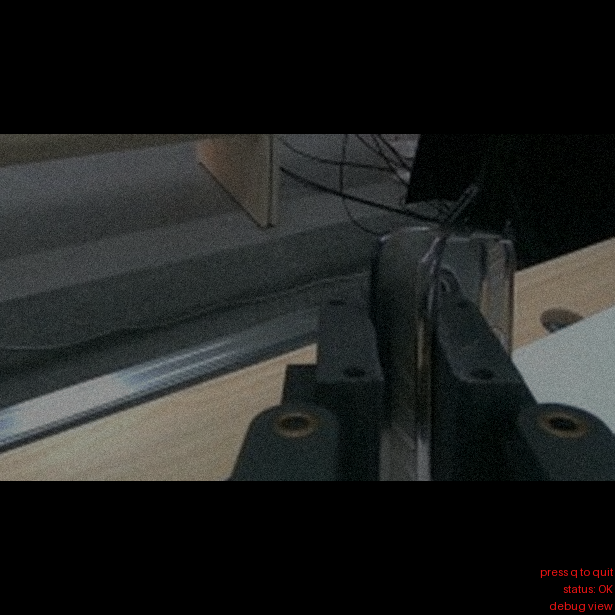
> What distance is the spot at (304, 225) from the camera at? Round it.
1.9 m
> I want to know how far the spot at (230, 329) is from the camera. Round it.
1.5 m
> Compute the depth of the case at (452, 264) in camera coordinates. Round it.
0.1 m
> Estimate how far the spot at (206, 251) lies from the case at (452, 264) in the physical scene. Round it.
1.7 m
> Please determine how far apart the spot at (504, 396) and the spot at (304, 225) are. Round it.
1.9 m
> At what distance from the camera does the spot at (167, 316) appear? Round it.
1.5 m
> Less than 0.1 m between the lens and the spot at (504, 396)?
yes
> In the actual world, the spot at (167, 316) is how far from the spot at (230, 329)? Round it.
0.2 m
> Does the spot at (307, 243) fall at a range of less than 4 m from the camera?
yes
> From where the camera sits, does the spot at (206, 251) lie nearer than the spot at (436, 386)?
no
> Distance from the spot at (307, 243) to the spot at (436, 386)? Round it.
1.7 m
